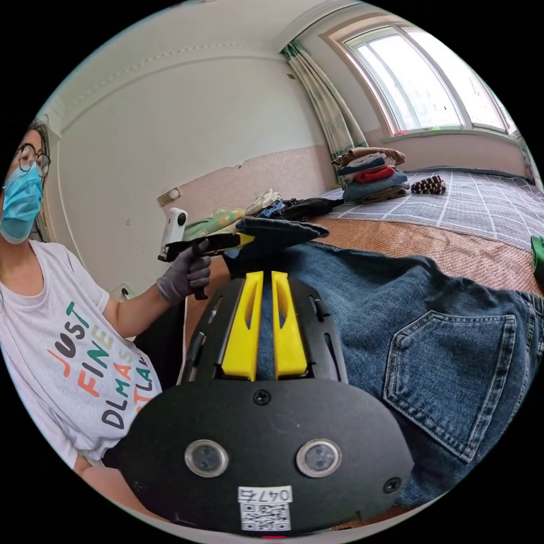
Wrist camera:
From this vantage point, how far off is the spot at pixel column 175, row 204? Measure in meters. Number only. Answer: 1.710
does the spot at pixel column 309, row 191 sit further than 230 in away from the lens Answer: No
